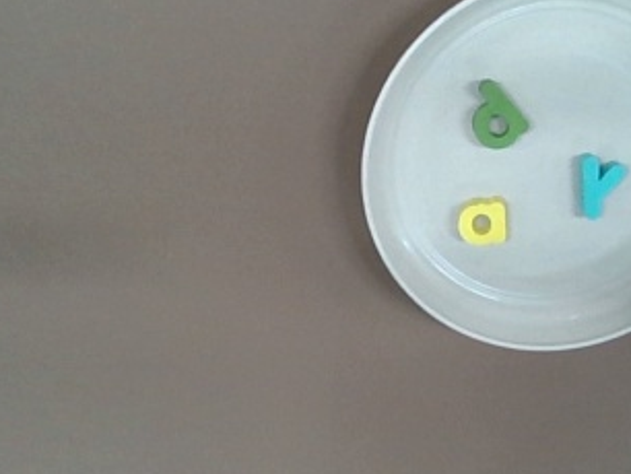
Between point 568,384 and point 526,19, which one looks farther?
point 568,384

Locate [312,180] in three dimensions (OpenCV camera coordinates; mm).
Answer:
(-1, -29, 421)

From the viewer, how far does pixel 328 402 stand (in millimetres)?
474

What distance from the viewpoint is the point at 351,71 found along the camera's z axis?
0.397 metres

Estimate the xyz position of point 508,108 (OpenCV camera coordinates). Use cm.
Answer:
(9.5, -6.4, 38.8)

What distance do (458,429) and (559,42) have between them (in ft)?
0.772

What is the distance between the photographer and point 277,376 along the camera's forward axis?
46.9 cm

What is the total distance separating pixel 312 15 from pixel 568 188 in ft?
0.515

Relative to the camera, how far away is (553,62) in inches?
15.07

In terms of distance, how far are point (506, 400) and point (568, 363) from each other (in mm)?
43

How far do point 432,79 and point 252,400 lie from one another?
21.7 centimetres

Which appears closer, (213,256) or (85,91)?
(85,91)

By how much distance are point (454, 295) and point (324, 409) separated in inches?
4.38

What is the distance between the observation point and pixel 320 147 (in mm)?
414

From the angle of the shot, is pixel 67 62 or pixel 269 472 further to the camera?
pixel 269 472

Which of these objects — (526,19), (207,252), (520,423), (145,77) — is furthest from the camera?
(520,423)

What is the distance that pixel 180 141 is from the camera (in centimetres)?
41.8

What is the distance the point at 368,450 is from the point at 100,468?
16.5cm

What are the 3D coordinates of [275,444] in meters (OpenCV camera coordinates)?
(-0.024, 0.126, 0.488)

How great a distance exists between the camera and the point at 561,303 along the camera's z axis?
0.427m

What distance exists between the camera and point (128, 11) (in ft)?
1.296

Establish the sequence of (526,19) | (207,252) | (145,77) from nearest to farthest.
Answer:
(526,19) < (145,77) < (207,252)

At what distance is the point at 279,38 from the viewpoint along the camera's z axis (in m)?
0.394
